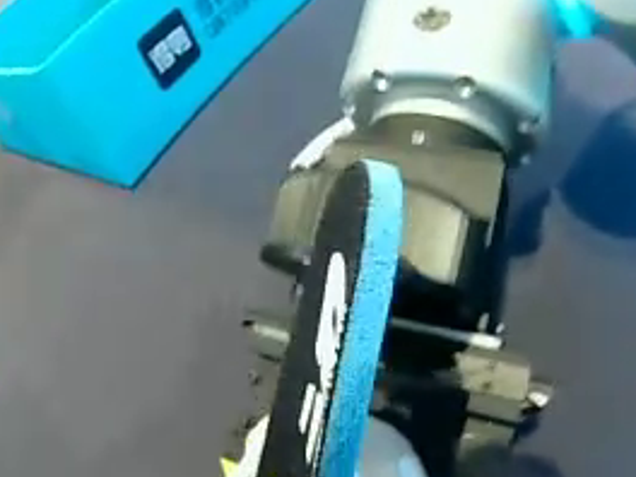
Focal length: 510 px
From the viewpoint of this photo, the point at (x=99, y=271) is 0.375 meters away.
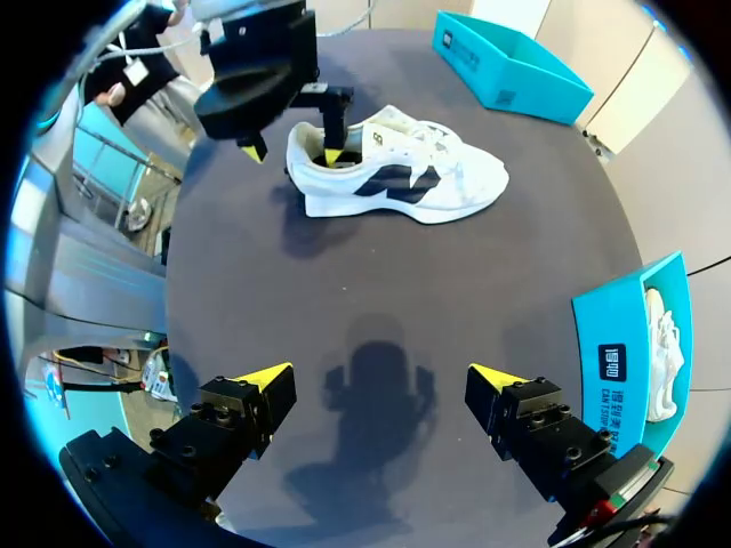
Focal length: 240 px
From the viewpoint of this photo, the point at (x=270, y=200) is 0.318 meters away.
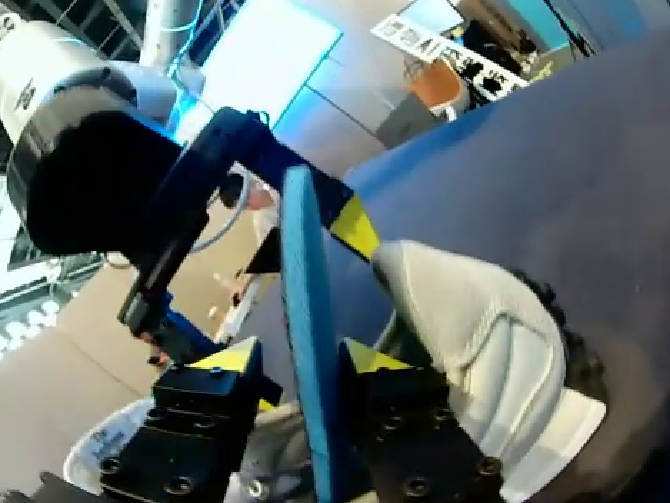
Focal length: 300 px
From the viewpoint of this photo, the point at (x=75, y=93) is 0.070 meters away.
